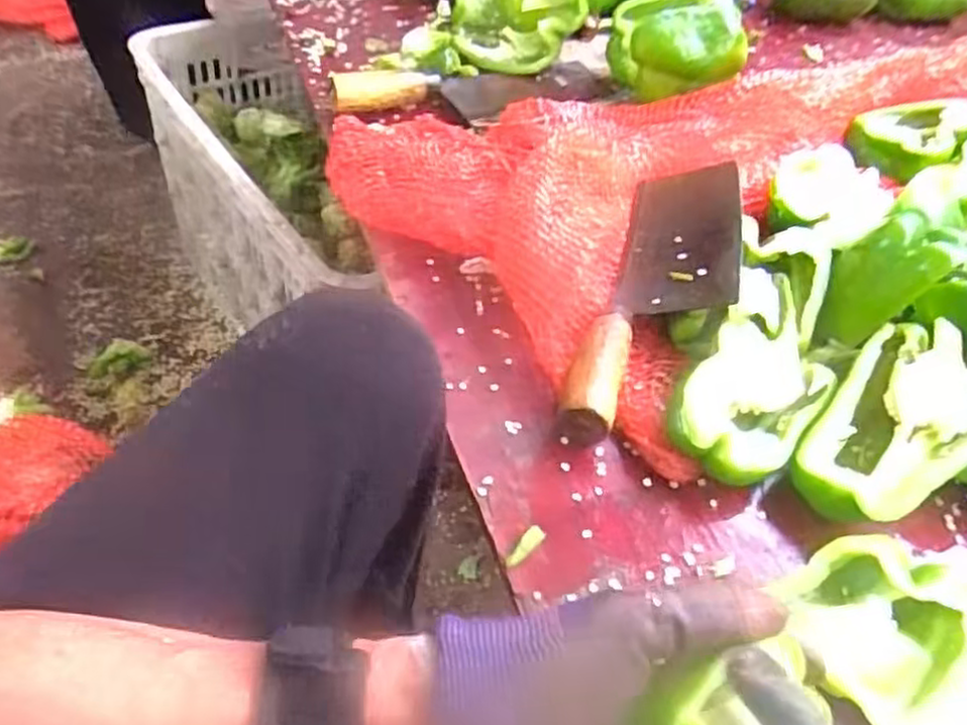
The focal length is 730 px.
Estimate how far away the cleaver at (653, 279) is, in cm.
48.4
